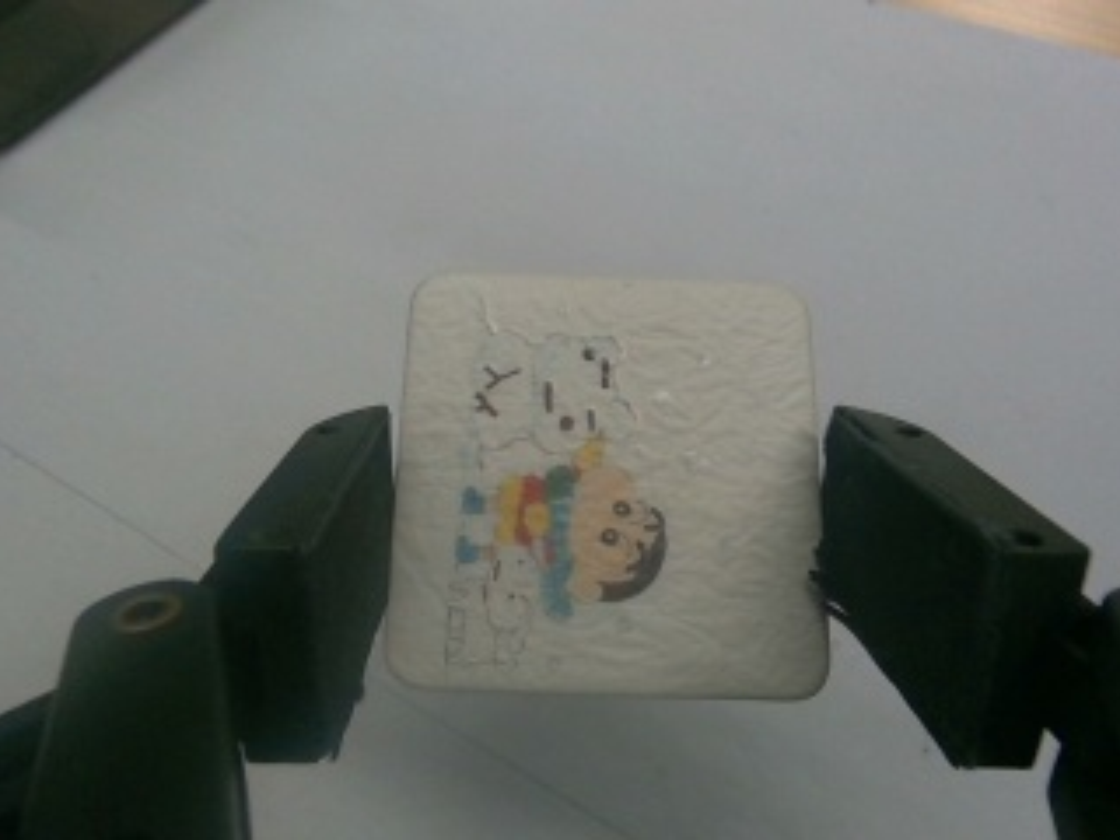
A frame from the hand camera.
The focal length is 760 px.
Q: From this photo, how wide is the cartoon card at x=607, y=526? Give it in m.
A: 0.052
